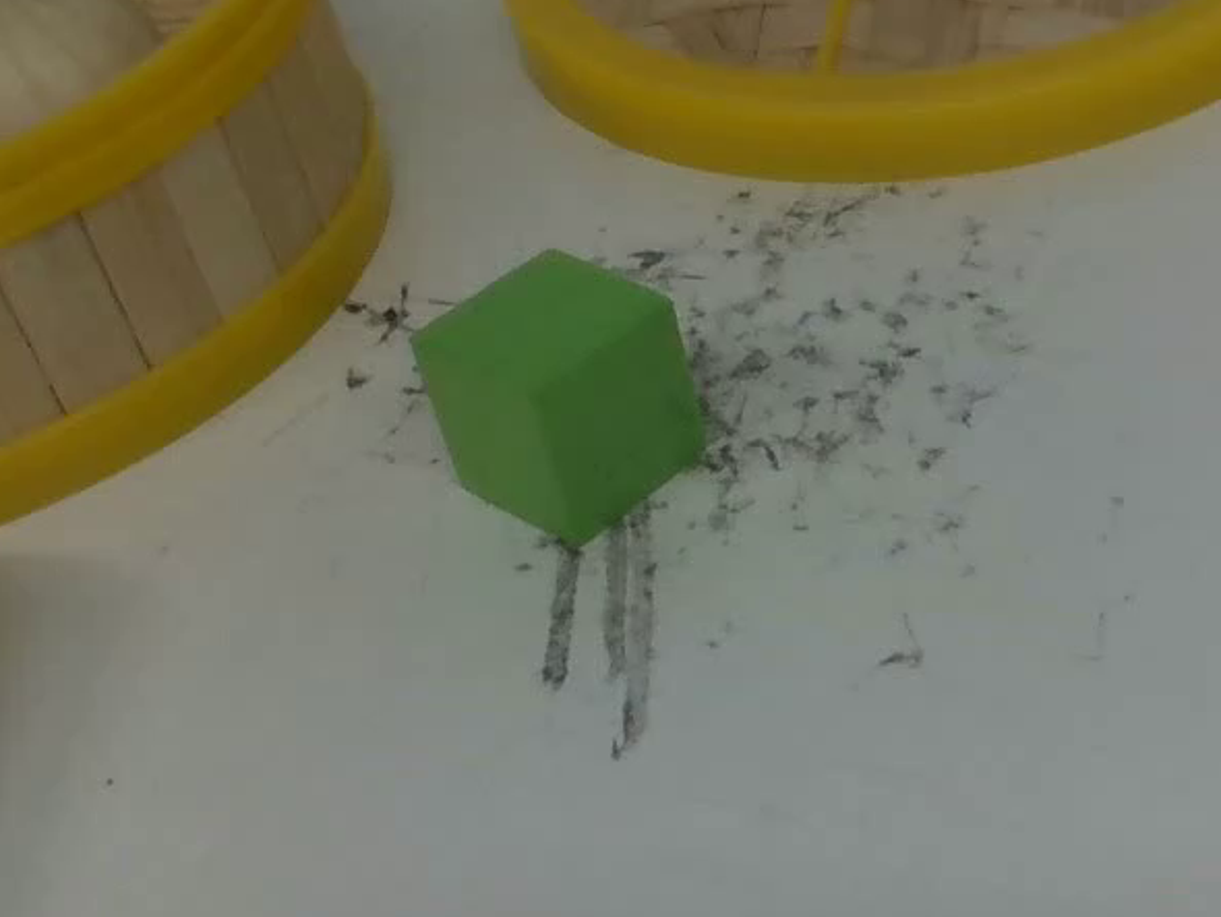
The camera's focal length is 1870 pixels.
Determine the physical width of the cube. [cm] Answer in JSON. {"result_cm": 4.9}
Find the depth of the cube. [cm] Answer in JSON. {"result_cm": 31.7}
